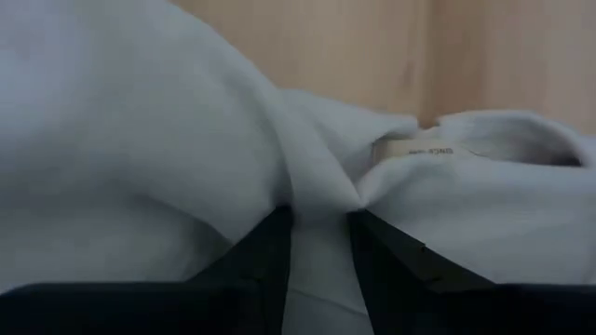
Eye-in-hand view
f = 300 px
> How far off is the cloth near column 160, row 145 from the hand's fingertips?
approximately 6.2cm
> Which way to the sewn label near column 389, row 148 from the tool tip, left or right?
right
